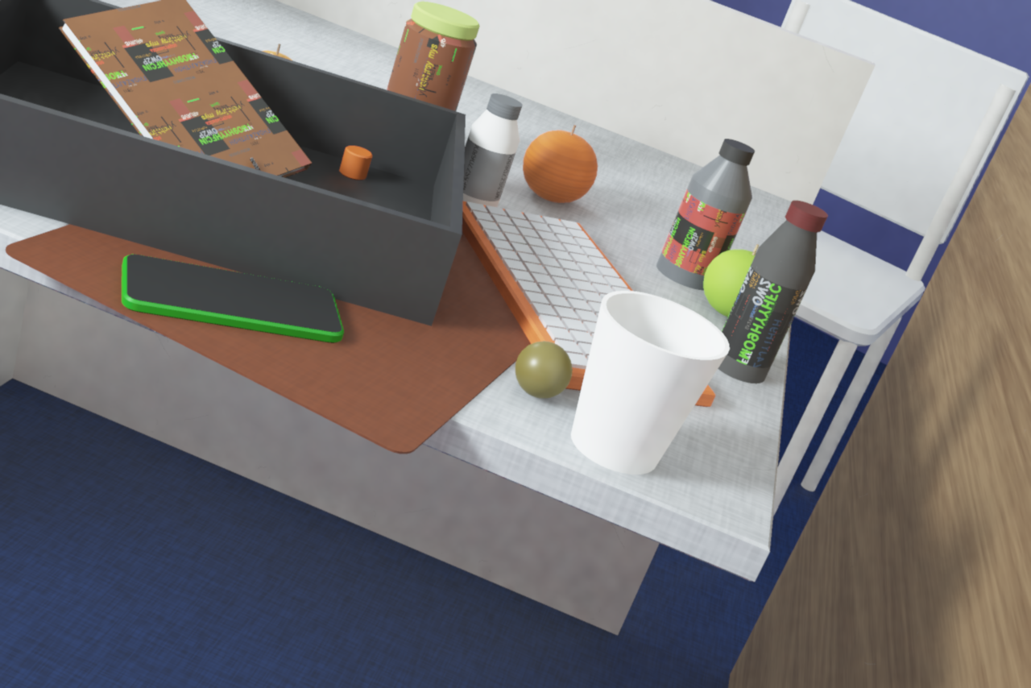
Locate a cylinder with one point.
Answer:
(355, 163)

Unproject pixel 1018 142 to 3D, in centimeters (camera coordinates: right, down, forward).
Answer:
(55.7, -22.3, 142.4)

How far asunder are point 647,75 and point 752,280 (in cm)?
61.5

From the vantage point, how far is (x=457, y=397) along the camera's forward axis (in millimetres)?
854

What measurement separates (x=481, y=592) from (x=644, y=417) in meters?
1.084

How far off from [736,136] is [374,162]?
21.92 inches

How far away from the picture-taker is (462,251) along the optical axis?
1.084 metres

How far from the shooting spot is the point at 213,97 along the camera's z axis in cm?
103.5

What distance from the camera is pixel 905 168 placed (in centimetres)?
224.3

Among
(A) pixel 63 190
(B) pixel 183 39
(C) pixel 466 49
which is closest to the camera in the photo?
(A) pixel 63 190

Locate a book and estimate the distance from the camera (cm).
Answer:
(182, 84), 102.2 cm

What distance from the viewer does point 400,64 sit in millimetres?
1231

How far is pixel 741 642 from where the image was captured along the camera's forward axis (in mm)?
1942

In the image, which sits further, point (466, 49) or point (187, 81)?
point (466, 49)

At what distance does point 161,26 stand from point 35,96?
5.09 inches

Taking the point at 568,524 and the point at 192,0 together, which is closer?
the point at 192,0

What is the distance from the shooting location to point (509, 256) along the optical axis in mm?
1066

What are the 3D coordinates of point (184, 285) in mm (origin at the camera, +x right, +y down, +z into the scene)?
(-219, -39, 852)

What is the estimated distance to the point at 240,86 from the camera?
1.060 metres
